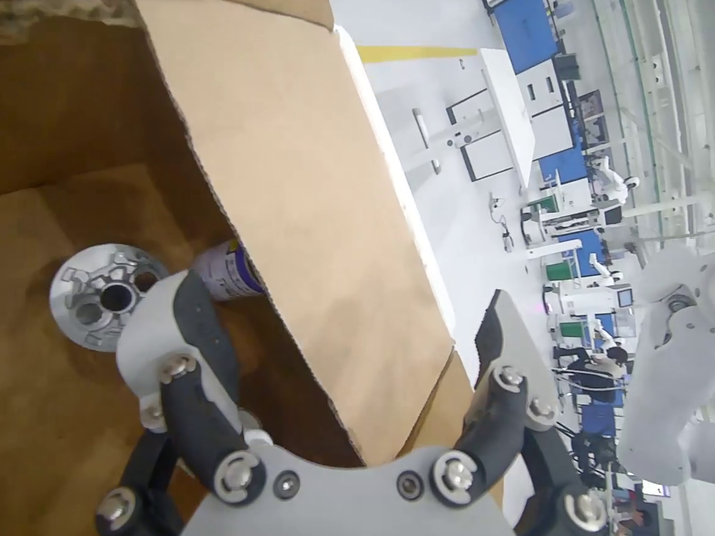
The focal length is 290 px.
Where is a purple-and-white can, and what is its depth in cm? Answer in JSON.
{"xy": [228, 273], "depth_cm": 19.3}
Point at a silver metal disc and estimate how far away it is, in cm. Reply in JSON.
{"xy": [96, 297], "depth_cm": 14.8}
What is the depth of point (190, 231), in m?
0.240
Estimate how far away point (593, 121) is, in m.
4.611
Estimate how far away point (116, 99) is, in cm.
13.5
